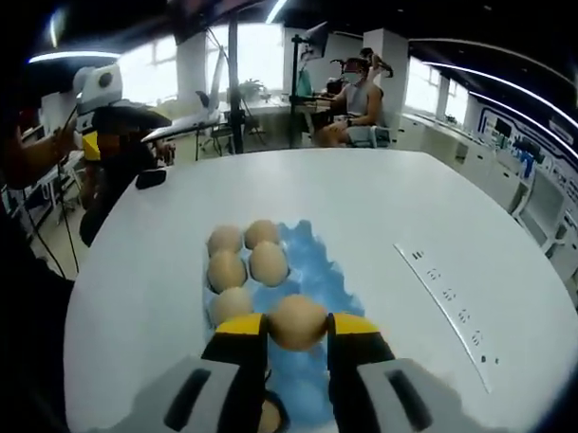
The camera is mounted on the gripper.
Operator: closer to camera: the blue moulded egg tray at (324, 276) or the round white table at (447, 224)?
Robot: The blue moulded egg tray.
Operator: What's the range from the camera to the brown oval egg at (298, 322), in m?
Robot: About 0.10 metres.
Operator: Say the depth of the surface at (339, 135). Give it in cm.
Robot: About 168 centimetres.
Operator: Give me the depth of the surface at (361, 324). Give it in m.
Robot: About 0.09 metres.
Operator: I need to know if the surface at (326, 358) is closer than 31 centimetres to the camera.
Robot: Yes.
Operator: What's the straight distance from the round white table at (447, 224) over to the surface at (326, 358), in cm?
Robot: About 38 centimetres.
